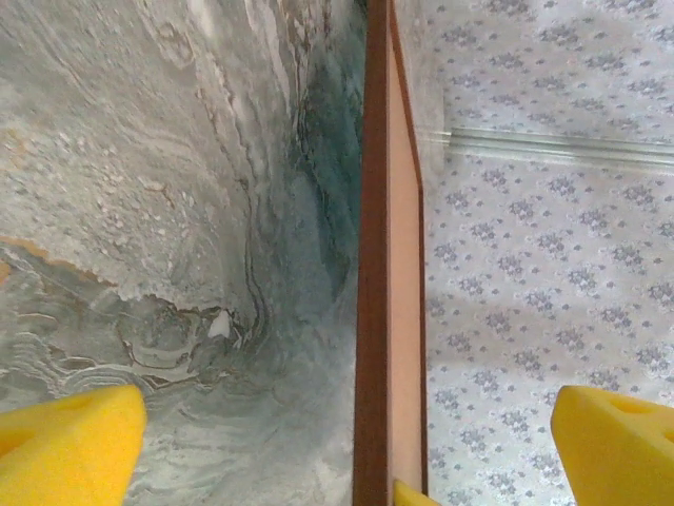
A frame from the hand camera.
[request] Which lies at the greater depth: the spot at pixel <98, 227> or the spot at pixel <332, 336>?
[reply] the spot at pixel <332, 336>
[request] Is the spot at pixel <555, 103> more distant from the camera than 1000 mm?
[reply] no
[request] I'm wondering how far the spot at pixel <278, 381> is from the spot at pixel <472, 203>.
[reply] 626 mm
[request] What is the depth value of the spot at pixel <472, 203>?
[reply] 846 mm
[request] depth from camera for the spot at pixel <496, 97>
[reply] 704 mm
